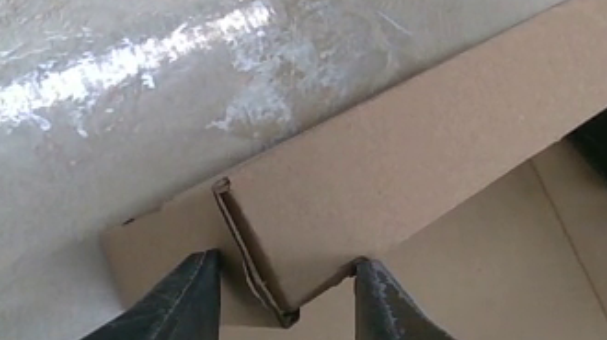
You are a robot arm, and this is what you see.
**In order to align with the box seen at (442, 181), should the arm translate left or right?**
Right, no doubt.

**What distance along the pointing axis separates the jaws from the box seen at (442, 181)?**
About 18 mm.

